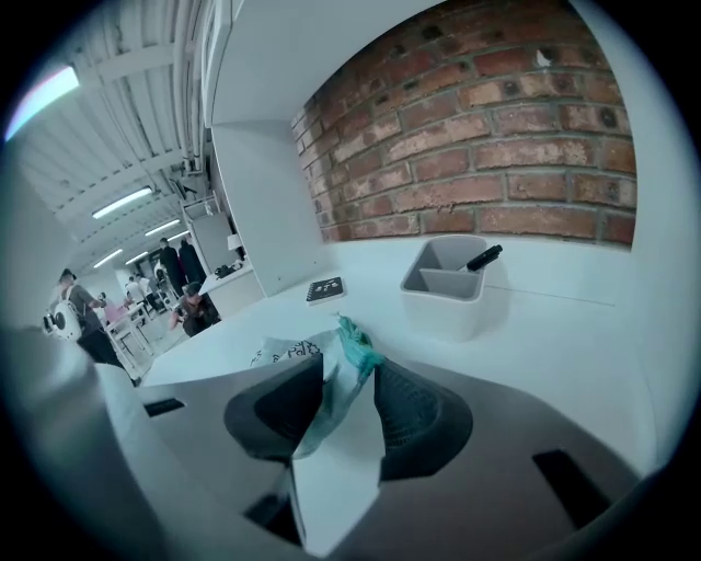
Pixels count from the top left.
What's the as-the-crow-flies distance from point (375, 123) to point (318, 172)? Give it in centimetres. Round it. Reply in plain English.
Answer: My estimate is 26 cm.
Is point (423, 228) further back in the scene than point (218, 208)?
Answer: No
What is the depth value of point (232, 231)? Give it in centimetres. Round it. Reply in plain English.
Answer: Close to 210 cm.
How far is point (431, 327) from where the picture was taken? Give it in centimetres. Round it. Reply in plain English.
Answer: It's roughly 17 cm from the lens.
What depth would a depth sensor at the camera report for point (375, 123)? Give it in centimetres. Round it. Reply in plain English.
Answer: Estimated at 30 cm.
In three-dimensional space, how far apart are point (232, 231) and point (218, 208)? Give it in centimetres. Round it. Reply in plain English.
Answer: approx 66 cm
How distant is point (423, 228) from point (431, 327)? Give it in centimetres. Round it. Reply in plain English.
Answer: Just about 26 cm.
